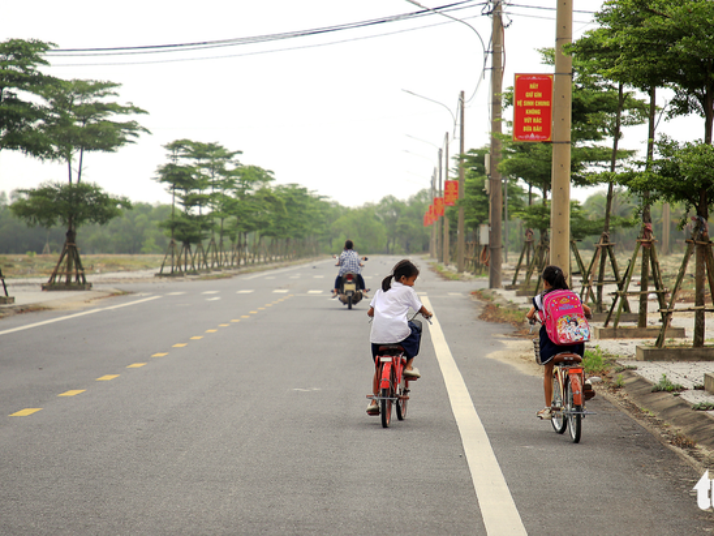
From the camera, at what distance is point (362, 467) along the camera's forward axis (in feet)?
19.5

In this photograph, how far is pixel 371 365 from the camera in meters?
11.4

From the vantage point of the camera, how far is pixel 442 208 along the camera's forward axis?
2587 inches

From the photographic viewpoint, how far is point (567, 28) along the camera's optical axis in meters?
13.7

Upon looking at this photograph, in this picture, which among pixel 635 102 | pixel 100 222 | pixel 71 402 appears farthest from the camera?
pixel 100 222

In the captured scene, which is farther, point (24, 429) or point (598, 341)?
point (598, 341)

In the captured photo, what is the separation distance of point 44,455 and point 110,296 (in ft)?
73.7

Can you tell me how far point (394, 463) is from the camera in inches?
238

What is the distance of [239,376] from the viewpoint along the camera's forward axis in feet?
34.2

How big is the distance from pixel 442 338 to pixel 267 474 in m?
9.38

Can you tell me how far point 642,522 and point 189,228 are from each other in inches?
1811

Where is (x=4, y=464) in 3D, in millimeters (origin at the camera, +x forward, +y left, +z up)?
(6004, 2529, -1413)

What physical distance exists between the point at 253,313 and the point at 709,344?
11761 mm

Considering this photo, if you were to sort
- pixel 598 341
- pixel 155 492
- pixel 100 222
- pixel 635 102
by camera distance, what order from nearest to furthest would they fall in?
1. pixel 155 492
2. pixel 598 341
3. pixel 635 102
4. pixel 100 222

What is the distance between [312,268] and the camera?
66943mm

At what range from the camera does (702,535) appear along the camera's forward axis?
4.49 m

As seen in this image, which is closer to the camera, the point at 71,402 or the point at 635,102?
the point at 71,402

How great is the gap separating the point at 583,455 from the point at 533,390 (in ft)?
10.2

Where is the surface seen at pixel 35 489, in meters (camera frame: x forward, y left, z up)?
(5.35, 2.05, -1.42)

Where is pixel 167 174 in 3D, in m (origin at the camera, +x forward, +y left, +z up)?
(48.21, 10.98, 5.44)

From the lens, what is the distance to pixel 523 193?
3932 centimetres

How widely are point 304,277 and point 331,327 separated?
1120 inches

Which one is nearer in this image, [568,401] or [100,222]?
[568,401]
